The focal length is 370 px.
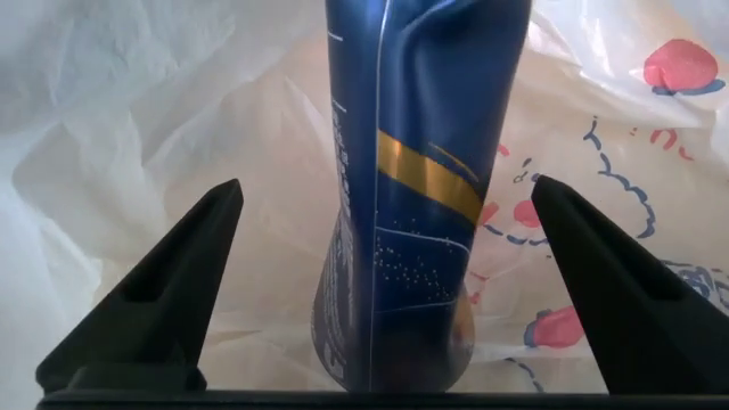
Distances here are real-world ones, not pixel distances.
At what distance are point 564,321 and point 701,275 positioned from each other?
0.077 m

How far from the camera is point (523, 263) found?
7.12 inches

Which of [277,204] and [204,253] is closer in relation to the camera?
[204,253]

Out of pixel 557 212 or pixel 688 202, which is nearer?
pixel 557 212

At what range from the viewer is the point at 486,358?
14.5 cm

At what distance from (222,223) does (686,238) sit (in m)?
0.209

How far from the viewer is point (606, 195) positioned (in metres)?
0.197

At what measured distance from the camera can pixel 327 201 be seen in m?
0.204

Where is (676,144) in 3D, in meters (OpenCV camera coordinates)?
(0.146, -0.029, 0.172)

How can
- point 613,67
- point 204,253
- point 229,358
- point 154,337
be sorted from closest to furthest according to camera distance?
point 154,337
point 204,253
point 229,358
point 613,67

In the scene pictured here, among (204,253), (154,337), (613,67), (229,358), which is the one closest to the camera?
(154,337)

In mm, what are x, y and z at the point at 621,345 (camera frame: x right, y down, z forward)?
(55, 30, 79)

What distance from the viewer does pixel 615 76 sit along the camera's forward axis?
177mm

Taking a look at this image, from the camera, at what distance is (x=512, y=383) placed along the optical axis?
0.138 metres

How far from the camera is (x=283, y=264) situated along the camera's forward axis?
175mm

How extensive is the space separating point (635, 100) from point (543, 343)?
4.87 inches

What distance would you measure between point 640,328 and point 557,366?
7.9 cm

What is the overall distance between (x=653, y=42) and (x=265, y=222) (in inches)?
7.52

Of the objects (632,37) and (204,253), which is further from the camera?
(632,37)

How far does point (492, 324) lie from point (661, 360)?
91 millimetres

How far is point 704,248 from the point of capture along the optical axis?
0.171 meters

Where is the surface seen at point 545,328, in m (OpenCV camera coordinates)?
(0.074, 0.050, 0.151)

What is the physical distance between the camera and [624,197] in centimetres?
19.5
